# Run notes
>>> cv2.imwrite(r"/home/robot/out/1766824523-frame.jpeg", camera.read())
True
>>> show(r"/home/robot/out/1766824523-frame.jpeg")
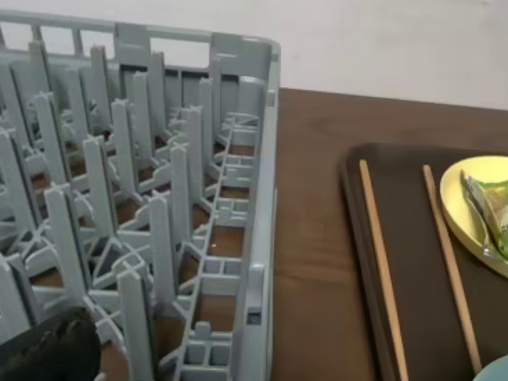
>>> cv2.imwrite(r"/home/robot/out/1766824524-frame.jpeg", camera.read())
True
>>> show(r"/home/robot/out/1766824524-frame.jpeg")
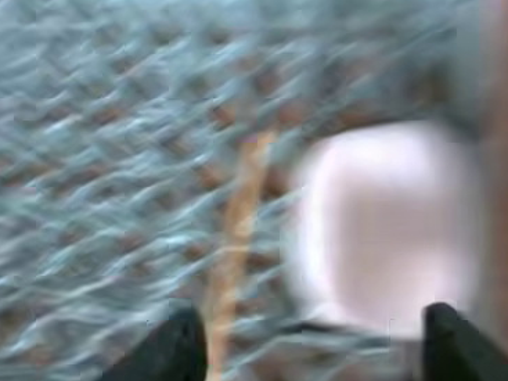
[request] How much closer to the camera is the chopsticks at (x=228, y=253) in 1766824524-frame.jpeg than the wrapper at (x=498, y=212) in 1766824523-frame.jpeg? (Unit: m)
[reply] 0.062
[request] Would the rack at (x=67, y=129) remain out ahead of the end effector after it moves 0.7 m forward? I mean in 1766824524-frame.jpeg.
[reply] no
